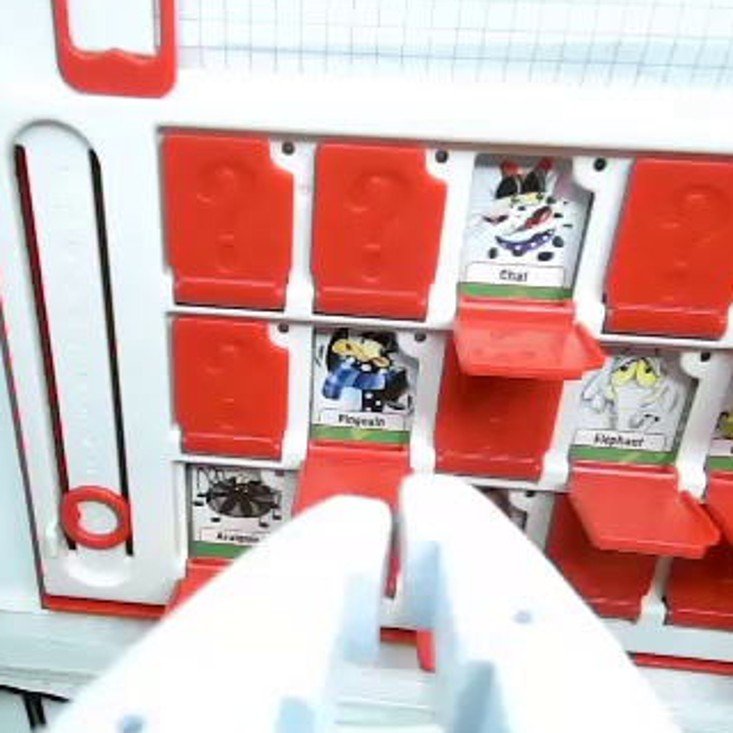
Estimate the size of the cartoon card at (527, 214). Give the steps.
Real size: about 3.0 cm
Edge pixels: (522, 295), (531, 158)
Size in pixels = sqrt((531 - 522)^2 + (295 - 158)^2) = 137 px
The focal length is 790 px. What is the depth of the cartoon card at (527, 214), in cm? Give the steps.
Distance from the camera = focal length * real size / size in pixels = 790 * 3.0 / 137 = 17.3 cm
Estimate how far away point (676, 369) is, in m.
0.185
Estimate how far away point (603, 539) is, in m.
0.165
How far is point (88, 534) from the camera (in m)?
0.218
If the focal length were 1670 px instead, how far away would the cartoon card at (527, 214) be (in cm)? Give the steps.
Distance from the camera = focal length * real size / size in pixels = 1670 * 3.0 / 137 = 36.6 cm
